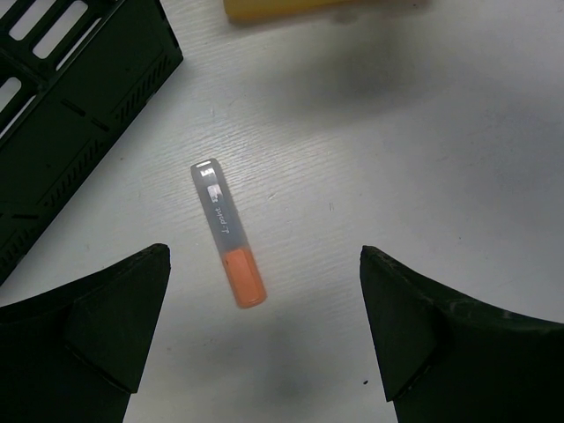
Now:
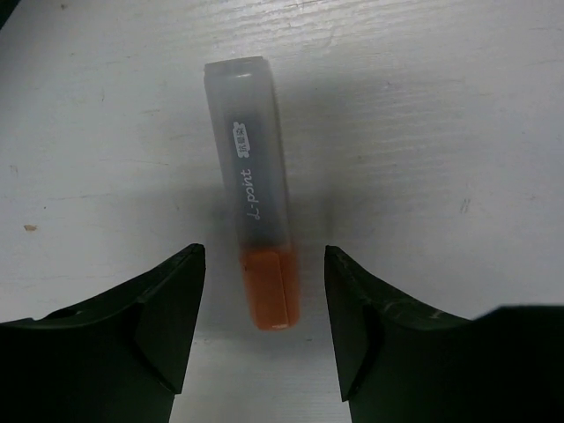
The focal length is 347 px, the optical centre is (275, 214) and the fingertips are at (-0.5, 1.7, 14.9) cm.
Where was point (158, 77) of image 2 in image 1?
[168, 178]
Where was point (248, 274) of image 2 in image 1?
[228, 267]
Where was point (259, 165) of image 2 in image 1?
[224, 204]
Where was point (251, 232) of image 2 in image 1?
[225, 241]
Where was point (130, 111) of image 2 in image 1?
[154, 198]
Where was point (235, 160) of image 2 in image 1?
[211, 204]
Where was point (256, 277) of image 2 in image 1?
[233, 267]
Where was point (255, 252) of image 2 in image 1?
[229, 251]
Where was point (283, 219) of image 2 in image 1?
[242, 233]
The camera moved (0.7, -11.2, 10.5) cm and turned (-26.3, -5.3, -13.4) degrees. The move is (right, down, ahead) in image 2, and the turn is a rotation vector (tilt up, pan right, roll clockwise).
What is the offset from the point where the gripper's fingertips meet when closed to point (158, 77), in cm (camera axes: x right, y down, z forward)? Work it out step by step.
Match in image 1: (168, 178)
Lens distortion: small
With the camera's turn undone = (168, 178) rotated by (26.3, 5.3, 13.4) degrees = (220, -26)
Disparity in y = -26 - 77 = -103 px
Pixels from centre = -26 - 214 = -240 px
Depth = (focal length · move down - pixels from centre · move ahead) / disparity = (347 · (-11.2) - (-240) · 10.5) / (-103) = (-3886.4 - (-2520)) / (-103) = -1366.4 / (-103) = 13.3 cm
Right of the camera = (x - centre x) · depth / focal length = (158 - 275) · 13.3 / 347 = -4.5 cm
Down from the camera = (y - centre y) · depth / focal length = (77 - 214) · 13.3 / 347 = -5.3 cm
Offset = (right, down, depth) - fingertips = (-4.5, -5.3, 13.3) - (-0.5, 1.7, 14.9) = (-4.0, -7.0, -1.6) cm
Between the fingers? no
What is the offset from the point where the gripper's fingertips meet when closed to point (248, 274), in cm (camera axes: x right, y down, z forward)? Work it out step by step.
Match in image 1: (228, 267)
Lens distortion: small
With the camera's turn undone = (228, 267) rotated by (26.3, 5.3, 13.4) degrees = (267, 96)
Disparity in y = 96 - 274 = -178 px
Pixels from centre = 96 - 214 = -118 px
Depth = (focal length · move down - pixels from centre · move ahead) / disparity = (347 · (-11.2) - (-118) · 10.5) / (-178) = (-3886.4 - (-1239)) / (-178) = -2647.4 / (-178) = 14.9 cm
Right of the camera = (x - centre x) · depth / focal length = (248 - 275) · 14.9 / 347 = -1.2 cm
Down from the camera = (y - centre y) · depth / focal length = (274 - 214) · 14.9 / 347 = 2.6 cm
Offset = (right, down, depth) - fingertips = (-1.2, 2.6, 14.9) - (-0.5, 1.7, 14.9) = (-0.7, 0.9, 0.0) cm
Between the fingers? yes
